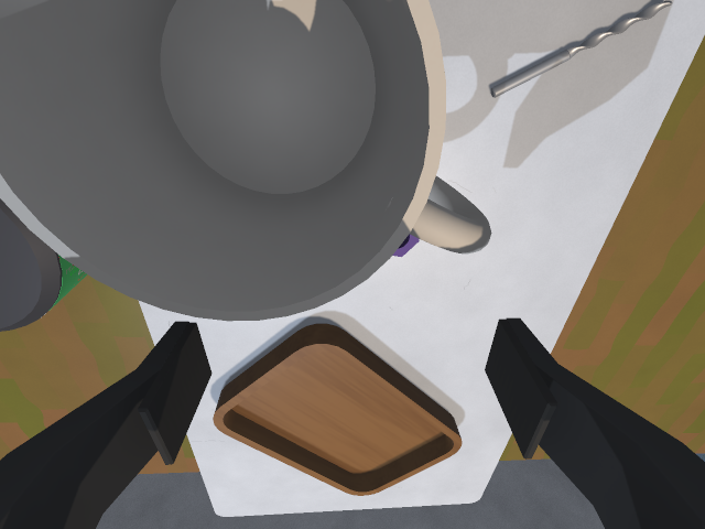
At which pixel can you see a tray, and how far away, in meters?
(336, 413), 0.232 meters

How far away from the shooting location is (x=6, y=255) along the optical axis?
12.3 cm

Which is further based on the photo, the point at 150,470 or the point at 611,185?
the point at 150,470

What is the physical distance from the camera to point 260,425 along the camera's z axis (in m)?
0.233

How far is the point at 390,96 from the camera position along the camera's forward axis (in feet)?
0.323

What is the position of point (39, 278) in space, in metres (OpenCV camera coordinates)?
(-0.117, 0.005, 0.129)

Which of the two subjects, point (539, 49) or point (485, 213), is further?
point (485, 213)

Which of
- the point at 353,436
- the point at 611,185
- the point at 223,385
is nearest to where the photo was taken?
the point at 611,185

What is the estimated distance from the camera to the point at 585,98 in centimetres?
13.9

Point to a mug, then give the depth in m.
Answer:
(228,146), 0.136 m

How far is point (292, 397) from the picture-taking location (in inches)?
8.66

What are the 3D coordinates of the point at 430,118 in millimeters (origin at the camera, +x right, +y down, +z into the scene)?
(14, -26, 61)

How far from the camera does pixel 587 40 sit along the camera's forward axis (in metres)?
0.127

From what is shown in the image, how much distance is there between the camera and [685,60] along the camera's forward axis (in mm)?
134

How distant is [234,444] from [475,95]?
0.865ft

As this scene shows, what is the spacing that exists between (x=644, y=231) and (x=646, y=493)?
15.9 cm

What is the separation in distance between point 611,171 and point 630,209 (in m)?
0.028

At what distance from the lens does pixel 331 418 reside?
234 millimetres

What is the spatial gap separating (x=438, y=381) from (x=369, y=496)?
0.153 metres
